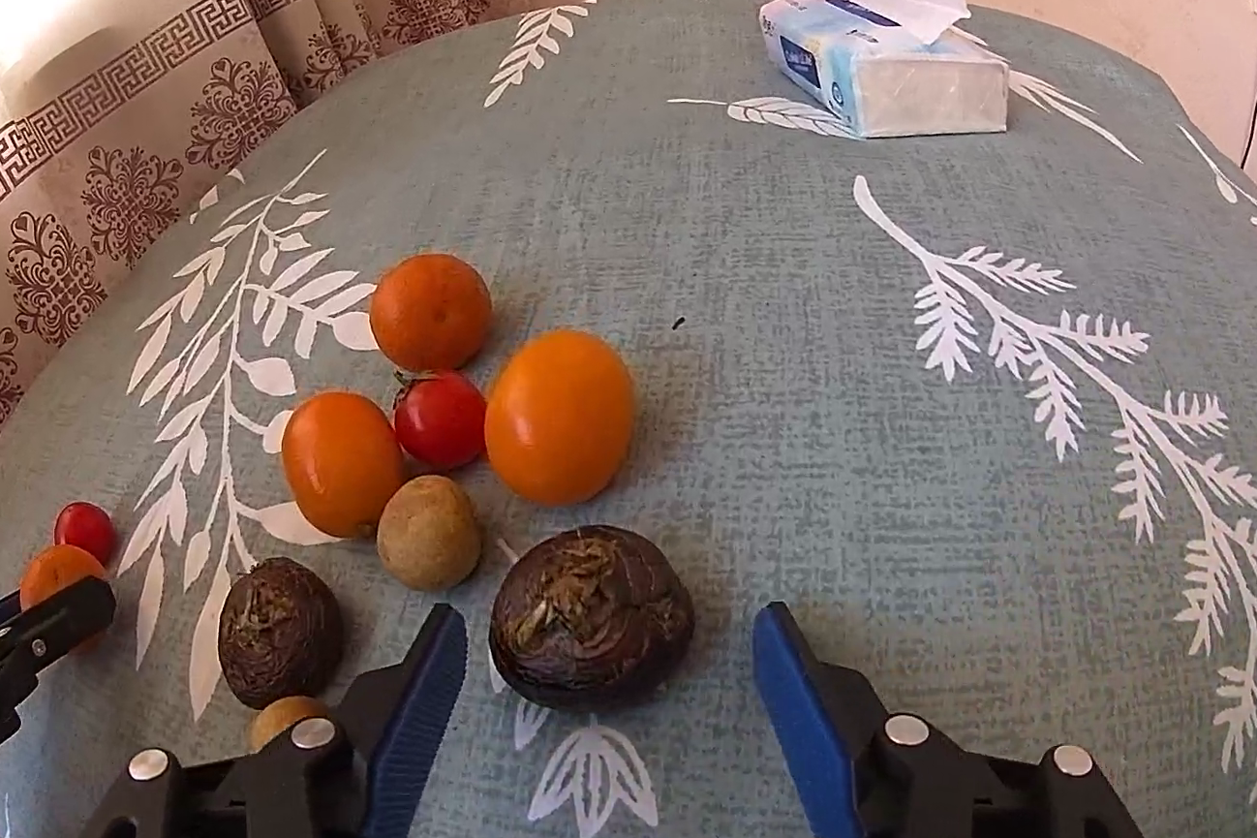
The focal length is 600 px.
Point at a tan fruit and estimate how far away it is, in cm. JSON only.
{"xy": [430, 537], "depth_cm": 13.0}
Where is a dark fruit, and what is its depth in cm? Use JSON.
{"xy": [592, 616], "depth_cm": 11.0}
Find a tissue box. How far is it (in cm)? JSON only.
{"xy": [850, 56], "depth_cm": 19.5}
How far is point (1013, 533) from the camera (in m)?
0.118
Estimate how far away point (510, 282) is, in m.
0.211
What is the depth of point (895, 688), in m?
0.107
